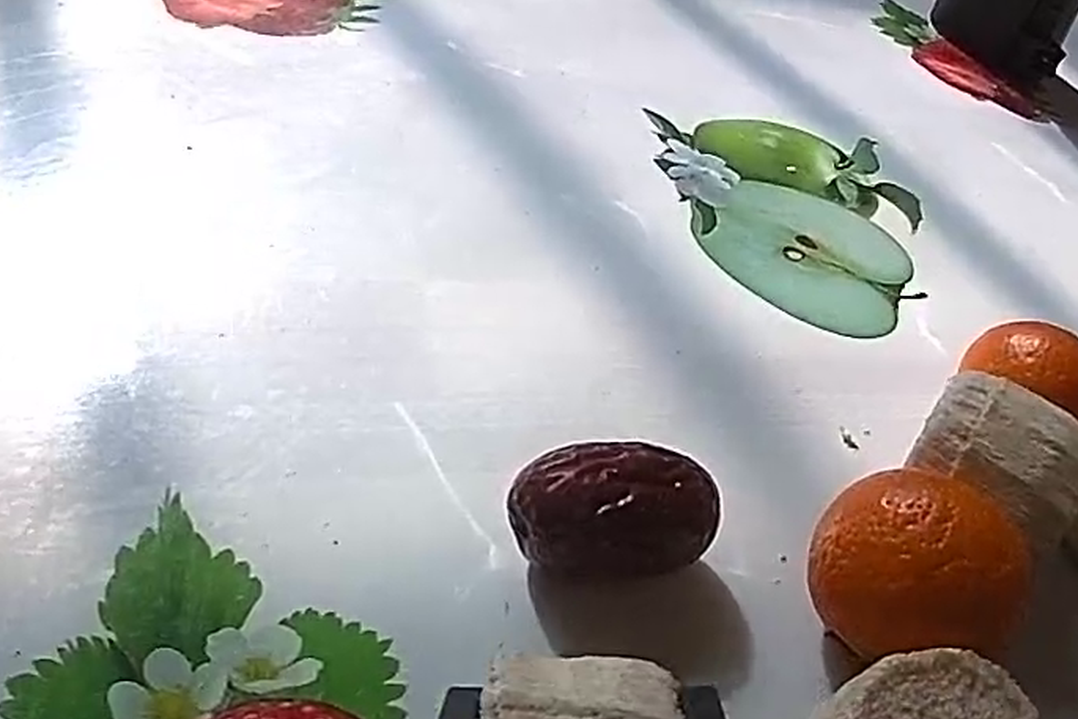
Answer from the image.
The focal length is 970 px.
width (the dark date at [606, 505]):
0.02 m
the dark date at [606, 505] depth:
0.14 m
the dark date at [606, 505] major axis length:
0.03 m
